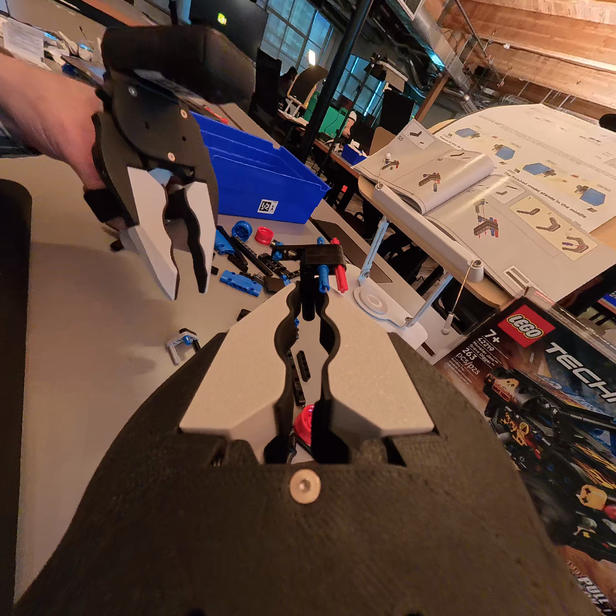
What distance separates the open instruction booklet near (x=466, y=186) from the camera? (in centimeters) 37.3 cm.
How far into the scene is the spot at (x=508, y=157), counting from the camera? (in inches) 15.4 in.
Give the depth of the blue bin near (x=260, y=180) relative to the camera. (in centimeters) 46.7 cm.
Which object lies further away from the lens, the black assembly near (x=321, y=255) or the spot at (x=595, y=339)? The spot at (x=595, y=339).
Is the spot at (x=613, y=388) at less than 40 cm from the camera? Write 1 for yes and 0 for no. 1
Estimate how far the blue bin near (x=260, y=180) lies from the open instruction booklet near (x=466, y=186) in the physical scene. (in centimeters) 33.5 cm.
